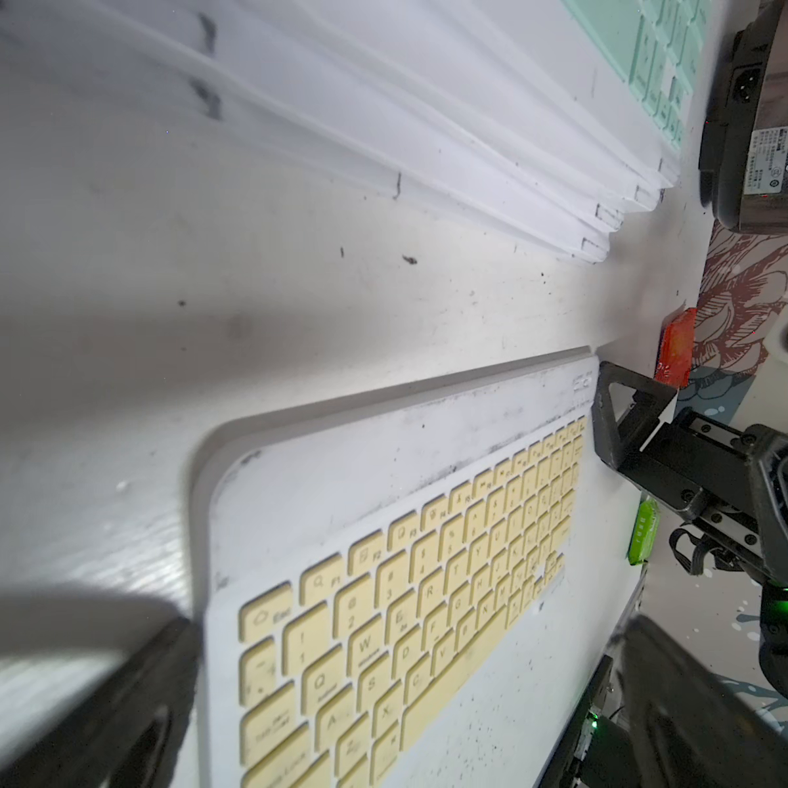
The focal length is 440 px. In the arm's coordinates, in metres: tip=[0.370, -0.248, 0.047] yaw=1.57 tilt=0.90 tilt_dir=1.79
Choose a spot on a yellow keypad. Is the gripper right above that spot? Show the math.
Yellow keypad: at (375, 633)
Spot straight below the gripper: (312, 569)
Offset right in the image ≈ 0.022 m
Offset up in the image ≈ -0.036 m
Image right, in the arm's axes = (cos(yaw), sin(yaw)) = (cos(1.57), sin(1.57)) = (0.001, 1.000)
Image up, in the arm's axes = (-sin(yaw), cos(yaw)) = (-1.000, 0.001)
Move = offset right × image right + offset up × image up = 0.022 × (0.001, 1.000) + (-0.036) × (-1.000, 0.001) = (0.036, 0.022) m
Target = tip + move = (0.370, -0.248) + (0.036, 0.022) = (0.406, -0.226) m
Length of the move = √(0.036² + 0.022²) = 0.042 m
Lined up (within 0.02 m)? 0.042 ≥ 0.02, so no
